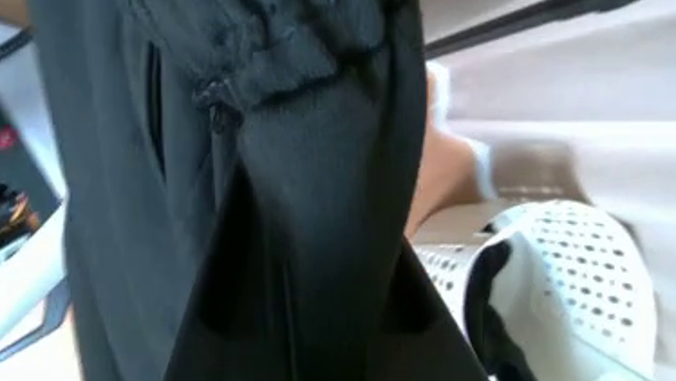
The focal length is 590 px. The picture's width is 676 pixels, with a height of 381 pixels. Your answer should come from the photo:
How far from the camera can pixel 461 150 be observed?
4.469 feet

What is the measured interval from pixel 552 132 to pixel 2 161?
90.6 centimetres

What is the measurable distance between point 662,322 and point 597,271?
134 mm

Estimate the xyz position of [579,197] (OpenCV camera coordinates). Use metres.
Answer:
(0.431, 0.012, 1.123)

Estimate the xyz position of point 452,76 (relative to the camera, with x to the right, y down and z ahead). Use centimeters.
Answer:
(24.3, -24.7, 129.7)

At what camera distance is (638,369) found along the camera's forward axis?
118.1 cm

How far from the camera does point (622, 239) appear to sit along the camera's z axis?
1.101 m

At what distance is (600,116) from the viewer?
903 mm

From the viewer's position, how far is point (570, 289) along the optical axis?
1.307 metres

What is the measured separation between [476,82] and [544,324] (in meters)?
0.557

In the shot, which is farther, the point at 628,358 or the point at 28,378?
the point at 628,358

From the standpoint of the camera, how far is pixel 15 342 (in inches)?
34.87

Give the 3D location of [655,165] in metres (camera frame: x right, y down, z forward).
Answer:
(0.453, -0.037, 0.908)

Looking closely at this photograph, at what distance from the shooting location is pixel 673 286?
106.7 centimetres

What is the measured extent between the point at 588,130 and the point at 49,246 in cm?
86.2

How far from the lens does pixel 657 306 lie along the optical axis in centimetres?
113.7

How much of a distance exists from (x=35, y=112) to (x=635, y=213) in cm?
97.1

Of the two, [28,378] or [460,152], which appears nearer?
[28,378]

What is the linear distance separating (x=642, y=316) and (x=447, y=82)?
0.592 metres

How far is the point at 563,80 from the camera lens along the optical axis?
3.198 ft
